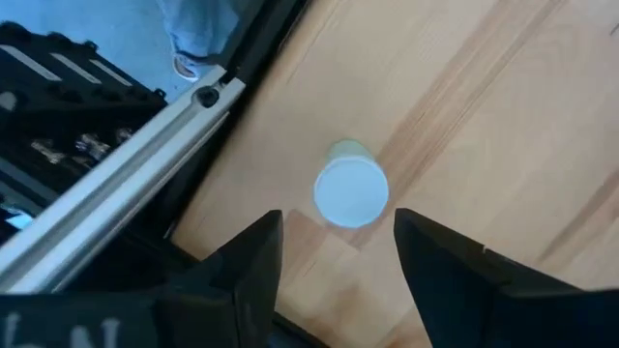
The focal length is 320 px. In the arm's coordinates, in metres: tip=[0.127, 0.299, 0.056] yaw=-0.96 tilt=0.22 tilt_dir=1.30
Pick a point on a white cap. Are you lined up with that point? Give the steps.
White cap: pixel (350, 189)
Spot straight below the gripper: (338, 221)
Gap right in the image ≈ 0.004 m
Gap up in the image ≈ 0.012 m
Image right, in the arm's axes = (cos(yaw), sin(yaw)) = (cos(-0.96), sin(-0.96)) = (0.574, -0.819)
Image up, in the arm's axes = (-sin(yaw), cos(yaw)) = (0.819, 0.574)
Move = gap right · image right + gap up · image up = 0.004 · (0.574, -0.819) + 0.012 · (0.819, 0.574) = (0.012, 0.004) m
Target = tip + move = (0.127, 0.299) + (0.012, 0.004) = (0.139, 0.303) m
Distance to move = √(0.012² + 0.004²) = 0.013 m
Lined up (within 0.02 m)? 0.013 < 0.02, so yes
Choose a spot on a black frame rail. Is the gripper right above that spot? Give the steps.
Black frame rail: pixel (191, 172)
Spot straight below the gripper: (338, 221)
Gap right in the image ≈ -0.088 m
Gap up in the image ≈ 0.003 m
Image right, in the arm's axes = (cos(yaw), sin(yaw)) = (cos(-0.96), sin(-0.96)) = (0.574, -0.819)
Image up, in the arm's axes = (-sin(yaw), cos(yaw)) = (0.819, 0.574)
Move = gap right · image right + gap up · image up = -0.088 · (0.574, -0.819) + 0.003 · (0.819, 0.574) = (-0.048, 0.074) m
Target = tip + move = (0.127, 0.299) + (-0.048, 0.074) = (0.079, 0.373) m
Distance to move = √((-0.048)² + 0.074²) = 0.088 m
Lined up (within 0.02 m)? 0.088 ≥ 0.02, so no
